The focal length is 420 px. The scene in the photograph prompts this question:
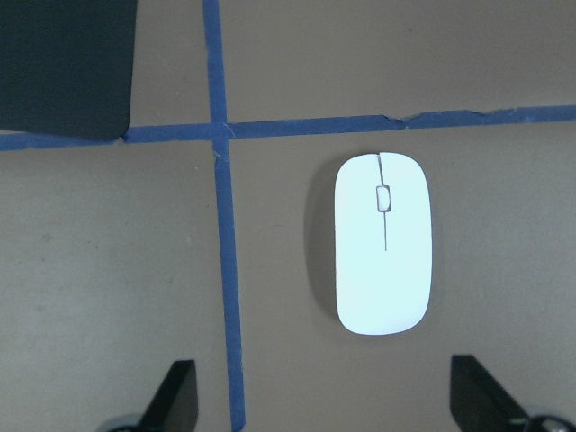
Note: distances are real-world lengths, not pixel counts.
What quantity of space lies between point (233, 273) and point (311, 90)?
12.4 centimetres

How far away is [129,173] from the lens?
25.6cm

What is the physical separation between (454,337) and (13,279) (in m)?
0.285

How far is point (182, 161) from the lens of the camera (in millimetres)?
256

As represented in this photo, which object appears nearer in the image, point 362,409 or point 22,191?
point 22,191

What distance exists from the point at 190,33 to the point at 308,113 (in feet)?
0.279

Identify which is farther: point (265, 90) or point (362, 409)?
point (362, 409)

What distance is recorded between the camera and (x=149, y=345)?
0.267 meters

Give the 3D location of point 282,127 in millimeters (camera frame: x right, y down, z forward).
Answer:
(-7, -53, 257)

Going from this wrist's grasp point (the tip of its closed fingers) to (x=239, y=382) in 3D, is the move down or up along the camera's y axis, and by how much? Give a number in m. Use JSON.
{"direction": "down", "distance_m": 0.050}

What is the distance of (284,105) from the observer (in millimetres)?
255

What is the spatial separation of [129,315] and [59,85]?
0.147 meters

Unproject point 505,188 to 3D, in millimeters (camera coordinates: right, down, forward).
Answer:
(135, -16, 266)

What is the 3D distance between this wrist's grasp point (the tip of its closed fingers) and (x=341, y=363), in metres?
0.122

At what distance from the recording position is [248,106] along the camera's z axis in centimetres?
25.5

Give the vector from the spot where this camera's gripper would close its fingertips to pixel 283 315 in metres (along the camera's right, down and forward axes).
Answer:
(-0.018, 0.006, 0.109)

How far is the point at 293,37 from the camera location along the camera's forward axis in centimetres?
25.2

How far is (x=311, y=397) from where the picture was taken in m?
0.275

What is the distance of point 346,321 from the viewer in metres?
0.257

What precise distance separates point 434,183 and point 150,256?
0.606ft

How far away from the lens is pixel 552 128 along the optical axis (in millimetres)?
263

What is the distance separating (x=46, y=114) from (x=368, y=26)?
0.202 m

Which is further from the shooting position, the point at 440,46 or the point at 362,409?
the point at 362,409

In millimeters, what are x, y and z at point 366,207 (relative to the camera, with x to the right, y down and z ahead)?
(43, -3, 243)

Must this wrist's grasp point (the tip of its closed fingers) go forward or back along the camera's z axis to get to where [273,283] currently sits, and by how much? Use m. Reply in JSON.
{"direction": "forward", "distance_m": 0.107}
